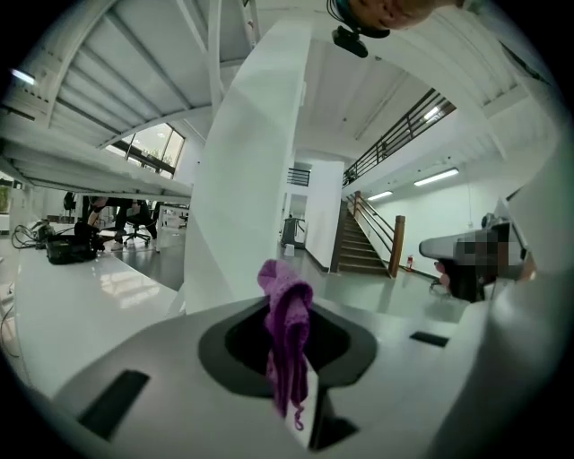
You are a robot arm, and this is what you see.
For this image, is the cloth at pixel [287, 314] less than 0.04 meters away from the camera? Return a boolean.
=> false
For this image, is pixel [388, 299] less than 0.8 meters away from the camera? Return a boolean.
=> false
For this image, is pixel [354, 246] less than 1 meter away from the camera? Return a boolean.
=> false
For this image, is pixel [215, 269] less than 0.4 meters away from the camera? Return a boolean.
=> true
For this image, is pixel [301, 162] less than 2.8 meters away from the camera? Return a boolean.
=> false
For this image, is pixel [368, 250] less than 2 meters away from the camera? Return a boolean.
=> false
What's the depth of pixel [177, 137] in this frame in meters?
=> around 4.18 meters
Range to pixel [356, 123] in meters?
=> around 4.04 meters
